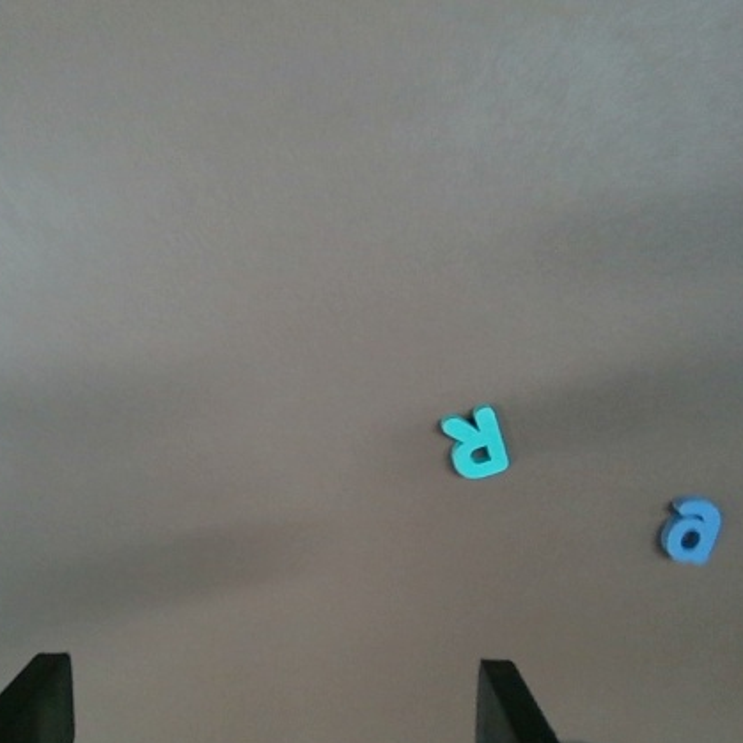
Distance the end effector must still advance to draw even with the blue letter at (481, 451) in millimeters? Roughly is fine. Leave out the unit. 181
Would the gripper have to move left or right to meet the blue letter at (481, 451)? right
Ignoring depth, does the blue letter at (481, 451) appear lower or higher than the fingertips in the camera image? higher
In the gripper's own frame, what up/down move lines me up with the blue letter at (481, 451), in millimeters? up: 37
